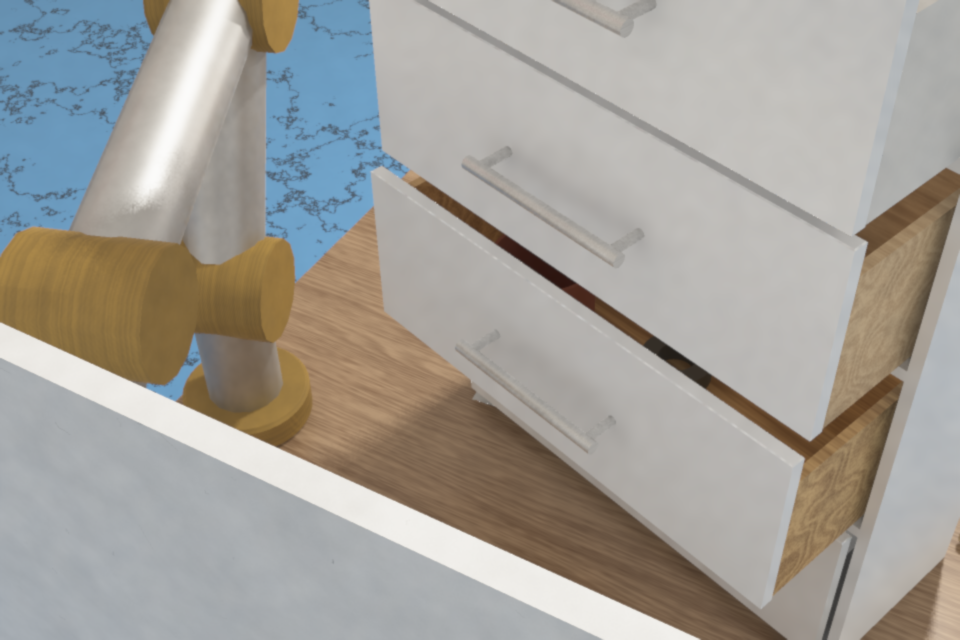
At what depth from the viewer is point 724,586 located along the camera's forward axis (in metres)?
1.121

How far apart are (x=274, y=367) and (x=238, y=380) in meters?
0.041

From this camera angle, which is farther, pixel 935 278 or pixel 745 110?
pixel 935 278

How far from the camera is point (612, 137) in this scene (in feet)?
2.637

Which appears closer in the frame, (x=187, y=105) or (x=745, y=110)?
(x=745, y=110)

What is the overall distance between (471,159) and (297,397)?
467 mm

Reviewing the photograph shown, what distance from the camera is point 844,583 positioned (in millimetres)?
1006

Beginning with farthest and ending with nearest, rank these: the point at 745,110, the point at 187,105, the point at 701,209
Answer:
1. the point at 187,105
2. the point at 701,209
3. the point at 745,110

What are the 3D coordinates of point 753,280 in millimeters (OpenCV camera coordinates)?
(165, -24, 767)

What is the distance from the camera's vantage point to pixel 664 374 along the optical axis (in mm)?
863

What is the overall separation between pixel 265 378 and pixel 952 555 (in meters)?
0.665

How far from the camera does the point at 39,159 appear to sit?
305.2 centimetres

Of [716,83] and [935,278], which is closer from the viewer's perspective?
[716,83]

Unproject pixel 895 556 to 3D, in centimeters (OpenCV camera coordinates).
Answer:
(33.8, 19.2, 103.4)

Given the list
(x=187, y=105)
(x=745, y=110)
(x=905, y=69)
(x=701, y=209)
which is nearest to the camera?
(x=905, y=69)

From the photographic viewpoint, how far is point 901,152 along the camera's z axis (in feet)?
2.206

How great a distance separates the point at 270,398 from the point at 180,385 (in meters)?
1.281

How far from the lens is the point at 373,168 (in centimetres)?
299.9

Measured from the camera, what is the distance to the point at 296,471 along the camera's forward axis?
0.616 meters

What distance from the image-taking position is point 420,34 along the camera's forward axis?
0.914 metres

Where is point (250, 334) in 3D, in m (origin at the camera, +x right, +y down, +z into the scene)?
(-0.210, 0.013, 1.165)

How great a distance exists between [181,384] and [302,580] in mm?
1899

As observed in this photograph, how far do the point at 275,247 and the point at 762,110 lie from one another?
58.7 cm
